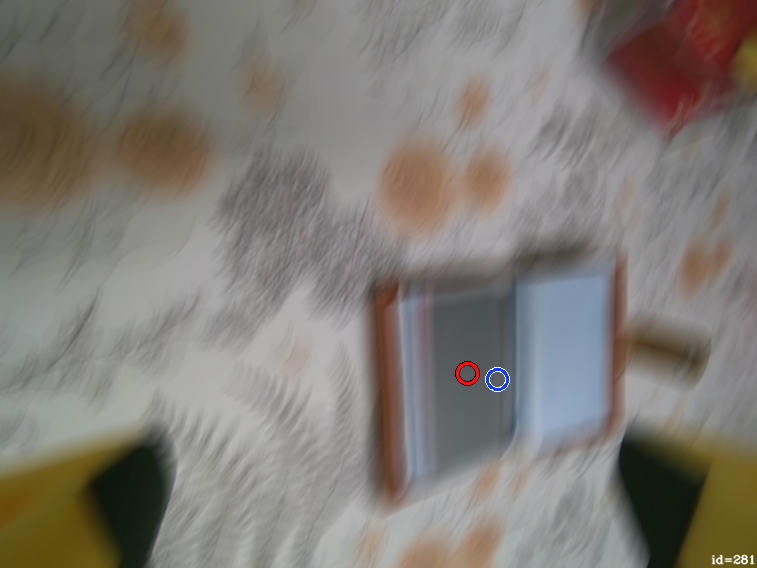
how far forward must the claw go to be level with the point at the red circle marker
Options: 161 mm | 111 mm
111 mm
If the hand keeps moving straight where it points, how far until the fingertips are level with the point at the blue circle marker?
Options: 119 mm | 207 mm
119 mm
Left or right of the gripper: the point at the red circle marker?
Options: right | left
right
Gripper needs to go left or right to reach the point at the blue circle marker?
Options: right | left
right
